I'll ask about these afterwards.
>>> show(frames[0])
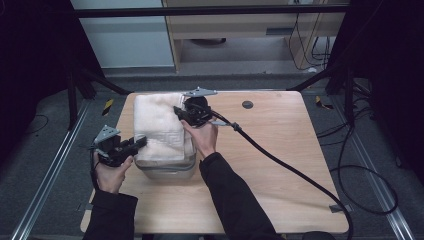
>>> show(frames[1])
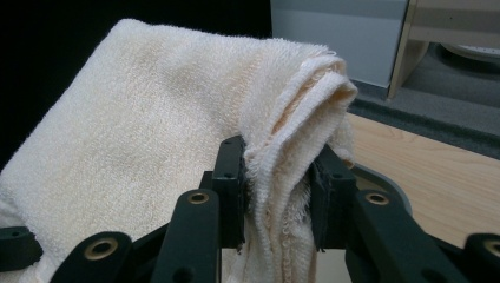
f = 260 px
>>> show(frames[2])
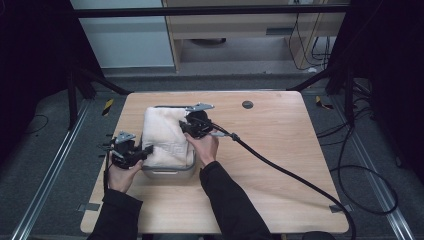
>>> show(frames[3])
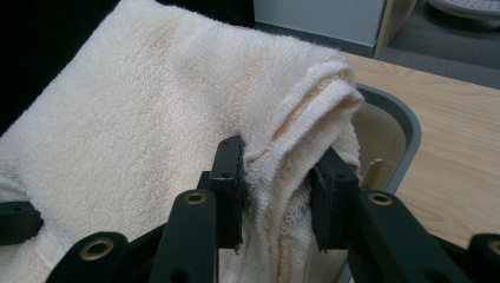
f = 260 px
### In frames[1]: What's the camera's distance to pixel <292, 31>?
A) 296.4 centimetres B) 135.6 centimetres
B

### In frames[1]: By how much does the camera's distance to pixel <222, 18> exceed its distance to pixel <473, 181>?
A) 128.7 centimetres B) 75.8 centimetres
B

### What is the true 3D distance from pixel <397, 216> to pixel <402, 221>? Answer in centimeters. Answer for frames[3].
0.2 centimetres.

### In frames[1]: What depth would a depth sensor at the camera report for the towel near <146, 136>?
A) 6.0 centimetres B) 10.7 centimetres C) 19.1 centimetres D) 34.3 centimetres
B

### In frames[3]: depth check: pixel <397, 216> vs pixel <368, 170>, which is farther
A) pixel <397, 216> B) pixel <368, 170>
B

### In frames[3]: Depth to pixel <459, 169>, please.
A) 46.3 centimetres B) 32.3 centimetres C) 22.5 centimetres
C

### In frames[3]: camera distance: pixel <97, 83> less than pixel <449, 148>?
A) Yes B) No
A

